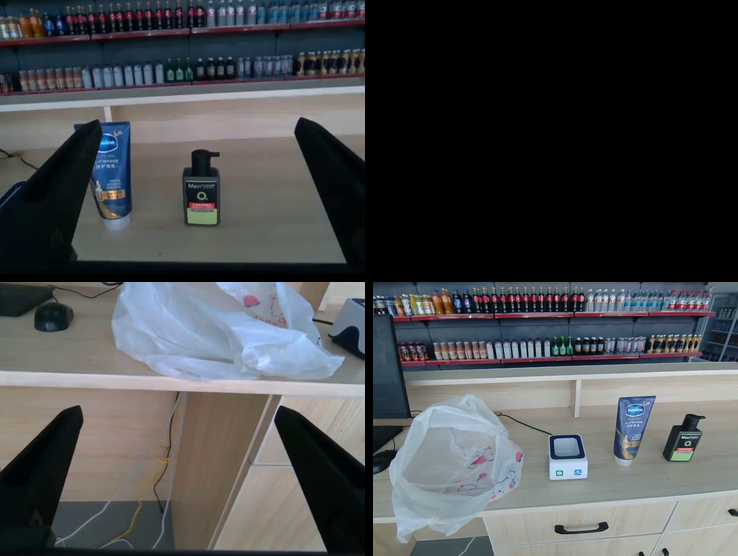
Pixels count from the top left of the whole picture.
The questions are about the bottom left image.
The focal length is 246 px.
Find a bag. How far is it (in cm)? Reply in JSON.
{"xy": [215, 324], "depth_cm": 23.0}
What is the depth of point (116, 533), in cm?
108.6
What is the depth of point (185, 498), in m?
0.884
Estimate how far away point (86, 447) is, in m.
0.984
